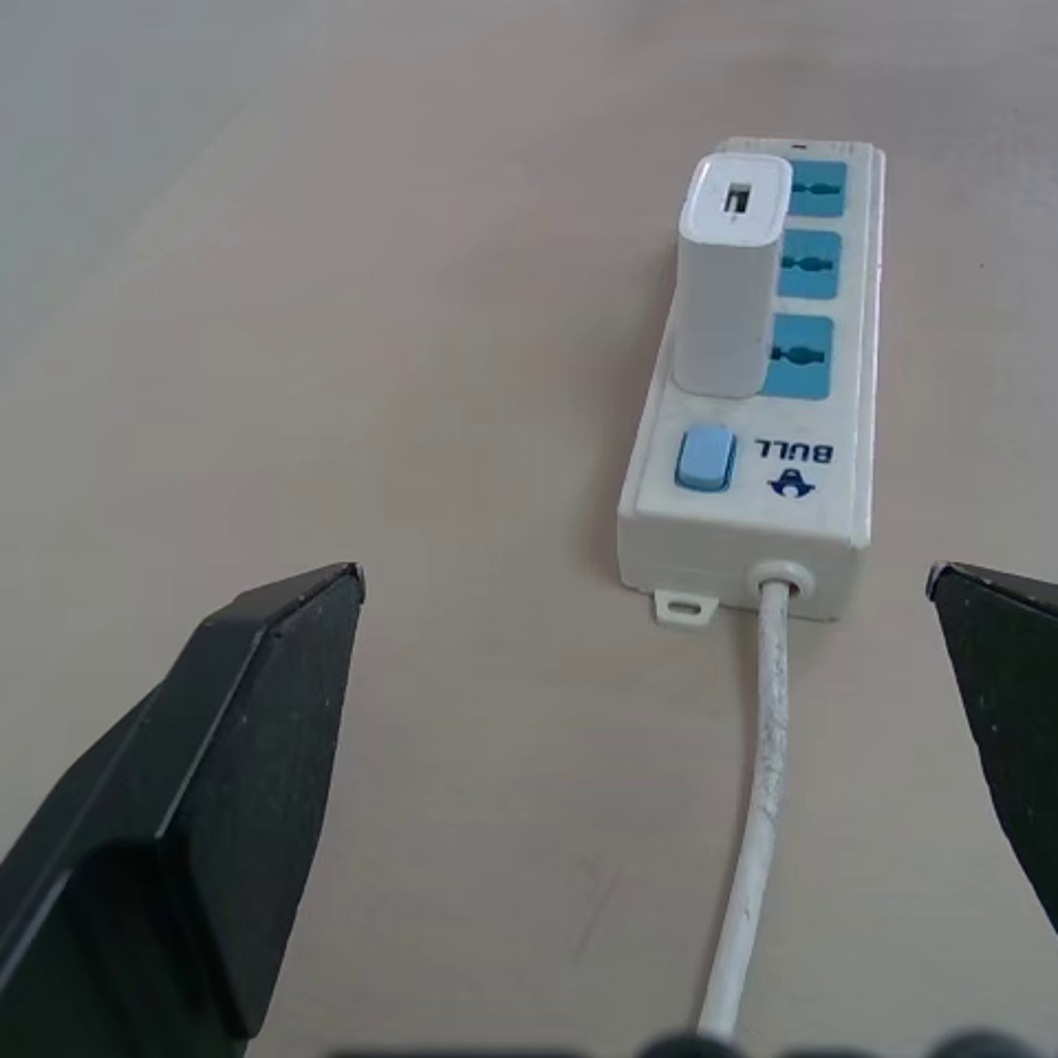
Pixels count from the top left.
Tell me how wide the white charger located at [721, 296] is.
0.9 inches

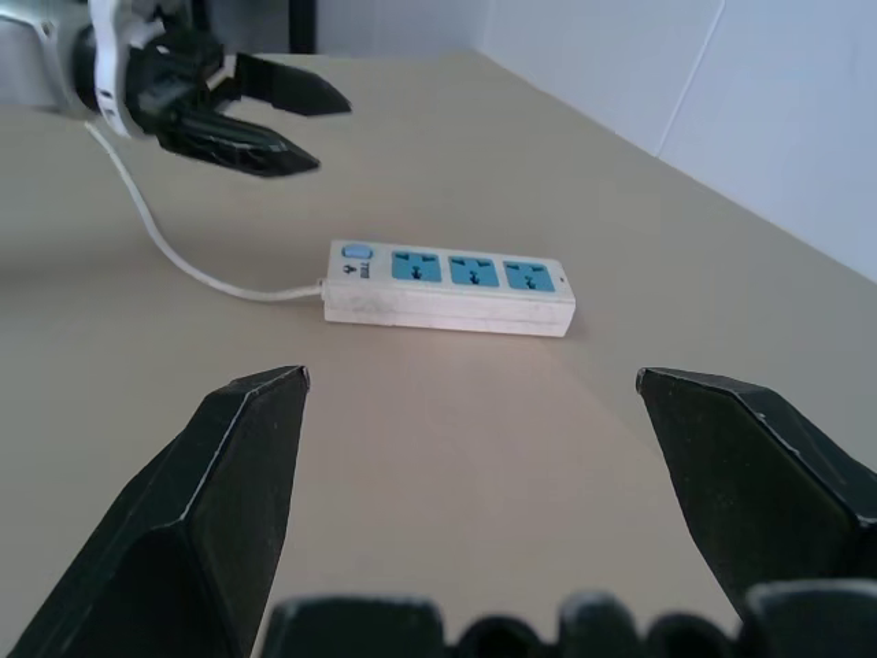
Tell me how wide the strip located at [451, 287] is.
2.3 inches

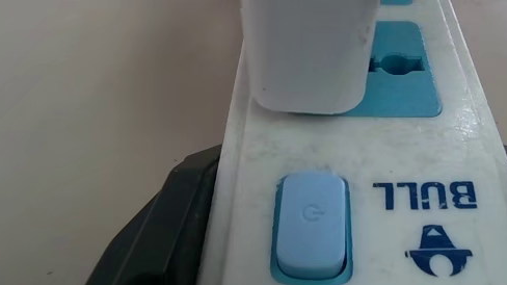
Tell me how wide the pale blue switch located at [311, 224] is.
0.5 inches

